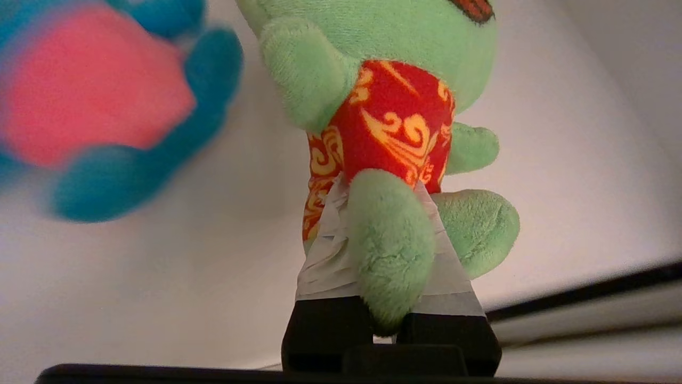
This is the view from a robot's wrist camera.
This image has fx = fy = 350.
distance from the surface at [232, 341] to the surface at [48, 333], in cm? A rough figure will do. Approximately 9 cm.
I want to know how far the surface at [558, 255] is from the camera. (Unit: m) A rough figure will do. Approximately 0.29 m.
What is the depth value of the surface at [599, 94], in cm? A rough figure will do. Approximately 47 cm.
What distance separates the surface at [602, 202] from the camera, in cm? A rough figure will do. Approximately 35 cm.
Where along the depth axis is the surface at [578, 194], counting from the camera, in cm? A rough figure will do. Approximately 34 cm.
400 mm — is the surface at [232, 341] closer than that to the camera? Yep.
